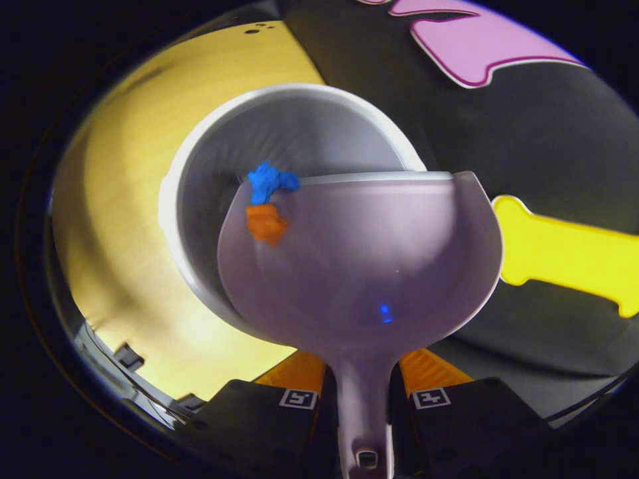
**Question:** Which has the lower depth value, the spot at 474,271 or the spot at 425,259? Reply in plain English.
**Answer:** The spot at 474,271 and the spot at 425,259 differ in depth, and the closer of them is the spot at 474,271.

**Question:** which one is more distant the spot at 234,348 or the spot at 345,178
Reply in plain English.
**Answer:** Given the spot at 234,348 and the spot at 345,178, the farther one from the lens is the spot at 234,348.

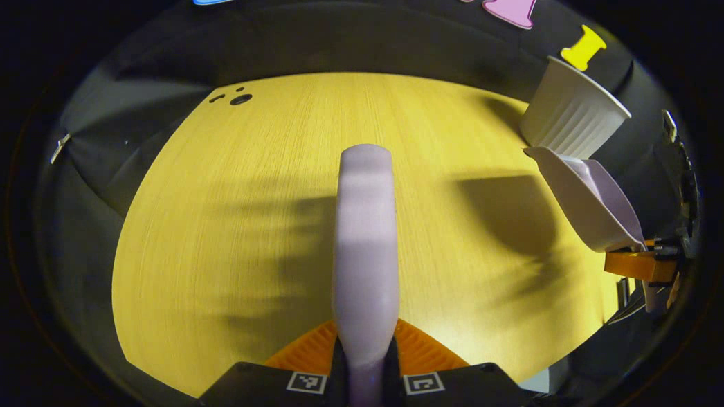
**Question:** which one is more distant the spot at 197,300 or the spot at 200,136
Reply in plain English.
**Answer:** Given the spot at 197,300 and the spot at 200,136, the farther one from the lens is the spot at 200,136.

